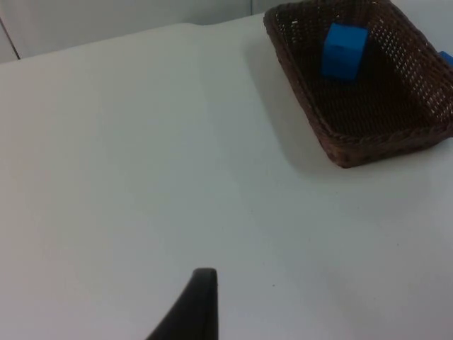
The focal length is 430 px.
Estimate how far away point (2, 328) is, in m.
0.408
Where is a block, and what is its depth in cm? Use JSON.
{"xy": [345, 52], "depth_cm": 56.4}
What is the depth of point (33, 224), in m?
0.483
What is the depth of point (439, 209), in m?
0.477
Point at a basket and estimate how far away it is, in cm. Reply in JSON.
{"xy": [368, 145], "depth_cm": 45.6}
